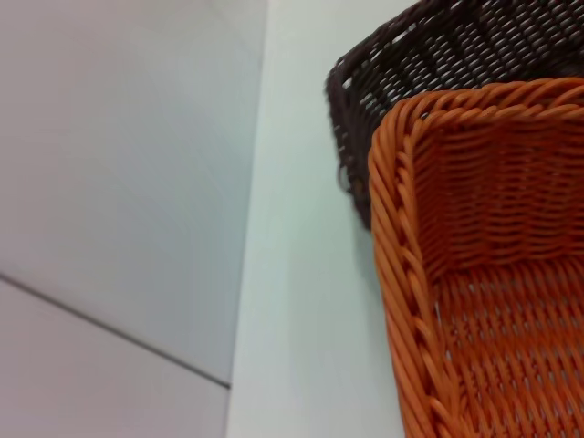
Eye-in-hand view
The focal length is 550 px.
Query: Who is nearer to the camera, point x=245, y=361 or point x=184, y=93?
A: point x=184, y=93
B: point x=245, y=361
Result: B
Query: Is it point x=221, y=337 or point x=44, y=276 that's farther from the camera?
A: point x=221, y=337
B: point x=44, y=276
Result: A
